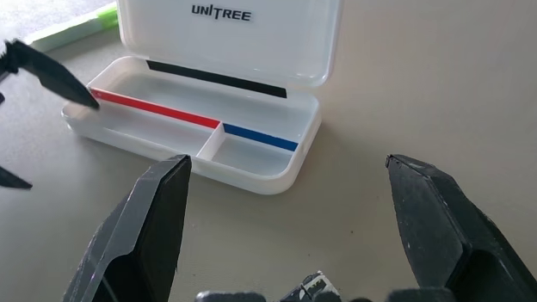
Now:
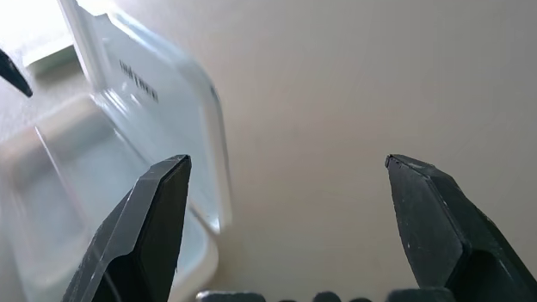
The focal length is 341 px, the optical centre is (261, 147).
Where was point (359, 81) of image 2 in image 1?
[342, 70]
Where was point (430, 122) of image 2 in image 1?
[405, 112]
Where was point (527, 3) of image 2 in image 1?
[500, 7]
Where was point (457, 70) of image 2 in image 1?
[433, 66]
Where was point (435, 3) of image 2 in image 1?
[418, 1]
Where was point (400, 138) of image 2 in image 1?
[377, 125]
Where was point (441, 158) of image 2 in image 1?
[412, 145]
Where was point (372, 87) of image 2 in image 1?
[354, 77]
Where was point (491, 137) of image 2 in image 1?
[458, 127]
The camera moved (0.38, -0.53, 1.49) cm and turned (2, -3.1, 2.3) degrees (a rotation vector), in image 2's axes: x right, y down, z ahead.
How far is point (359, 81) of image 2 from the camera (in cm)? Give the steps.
In image 1: (342, 70)
Lens distortion: small
With the camera's turn undone = (342, 70) rotated by (-2, 3.1, -2.3) degrees = (358, 78)
Shift in y = 78 - 81 = -3 px, too small to triangulate
Depth by eye: about 28.2 cm
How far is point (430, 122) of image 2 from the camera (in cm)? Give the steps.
In image 1: (405, 112)
Lens distortion: small
With the camera's turn undone = (405, 112) rotated by (-2, 3.1, -2.3) degrees = (425, 117)
Shift in x = 425 - 430 = -5 px, too small to triangulate
Depth by eye: about 23.8 cm
